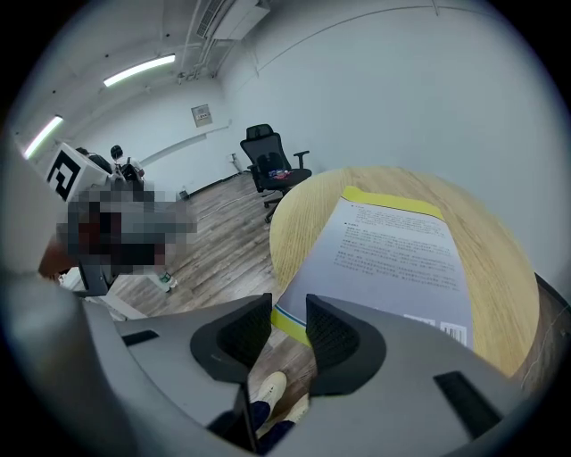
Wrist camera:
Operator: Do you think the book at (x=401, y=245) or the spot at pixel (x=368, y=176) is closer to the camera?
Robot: the book at (x=401, y=245)
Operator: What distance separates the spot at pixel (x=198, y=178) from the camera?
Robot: 3.25 m
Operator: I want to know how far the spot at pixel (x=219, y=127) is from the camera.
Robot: 2.94 m
